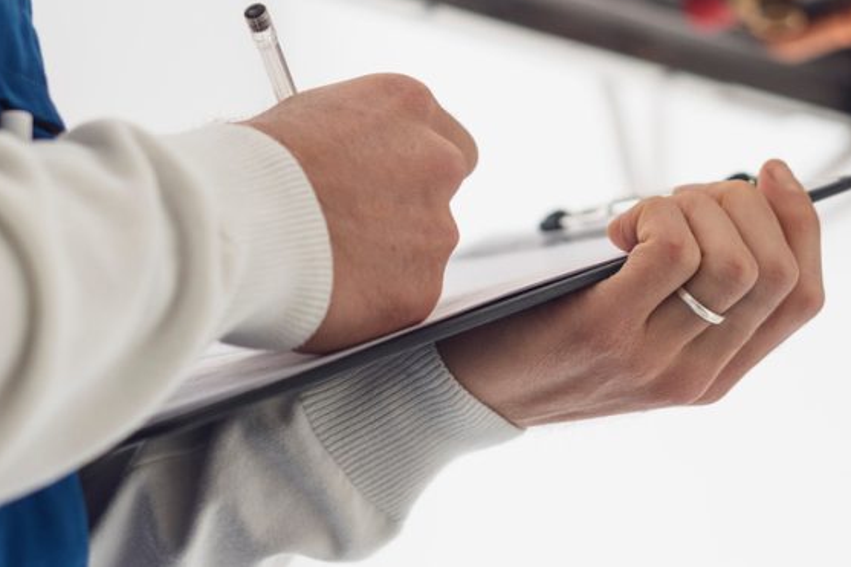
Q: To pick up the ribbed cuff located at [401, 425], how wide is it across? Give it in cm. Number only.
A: 9.3
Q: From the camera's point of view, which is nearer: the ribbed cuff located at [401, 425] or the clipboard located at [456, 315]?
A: clipboard
